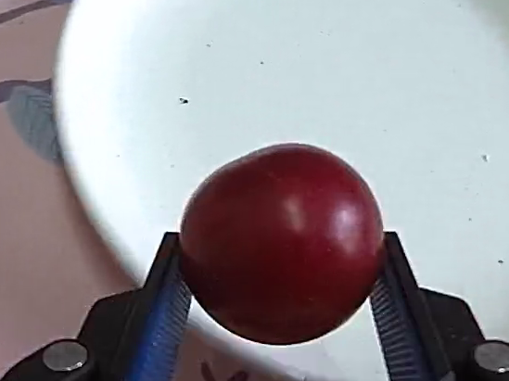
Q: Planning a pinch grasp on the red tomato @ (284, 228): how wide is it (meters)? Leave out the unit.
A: 0.038
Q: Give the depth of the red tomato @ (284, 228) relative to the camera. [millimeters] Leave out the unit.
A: 95
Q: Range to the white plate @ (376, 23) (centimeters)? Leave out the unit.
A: 26.3
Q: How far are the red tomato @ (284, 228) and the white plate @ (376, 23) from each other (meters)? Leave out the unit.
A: 0.185
